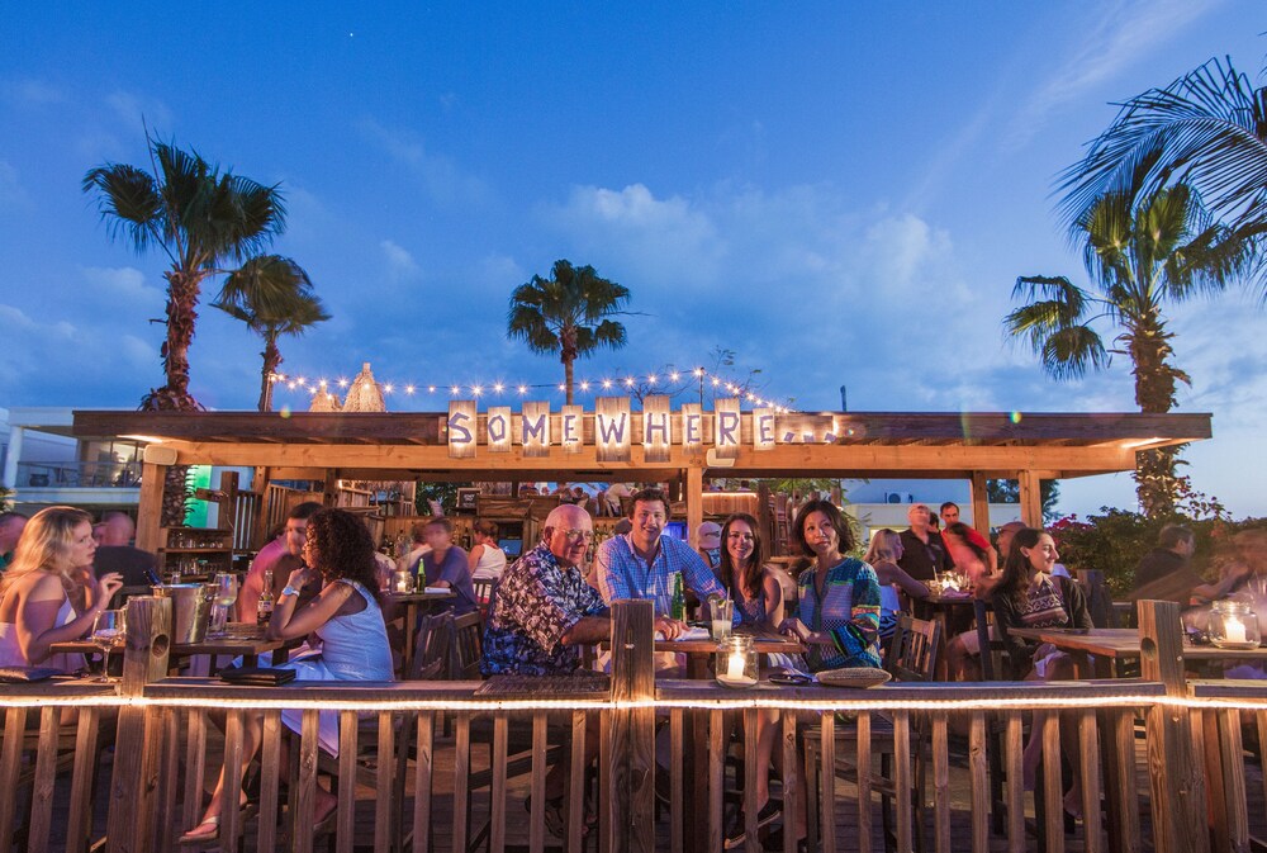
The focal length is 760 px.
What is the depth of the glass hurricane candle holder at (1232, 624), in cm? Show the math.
Endpoints: (1208, 629), (1260, 629)
Actual size ≈ 22.1 cm
Size in pixels = 1260 - 1208 = 52 px
Depth = focal length · actual size / size in pixels = 760 · 22.1 / 52 = 323.0 cm
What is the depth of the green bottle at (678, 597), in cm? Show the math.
Endpoints: (677, 572), (678, 621)
Actual size ≈ 25.3 cm
Size in pixels = √((678 - 677)² + (621 - 572)²) = 49 px
Depth = focal length · actual size / size in pixels = 760 · 25.3 / 49 = 392.4 cm
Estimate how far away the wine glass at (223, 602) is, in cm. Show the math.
Endpoints: (226, 572), (221, 631)
Actual size ≈ 28.2 cm
Size in pixels = √((226 - 221)² + (631 - 572)²) = 59 px
Depth = focal length · actual size / size in pixels = 760 · 28.2 / 59 = 363.3 cm
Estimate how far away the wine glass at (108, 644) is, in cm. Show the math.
Endpoints: (107, 610), (107, 678)
Actual size ≈ 28.5 cm
Size in pixels = 678 - 610 = 68 px
Depth = focal length · actual size / size in pixels = 760 · 28.5 / 68 = 318.5 cm
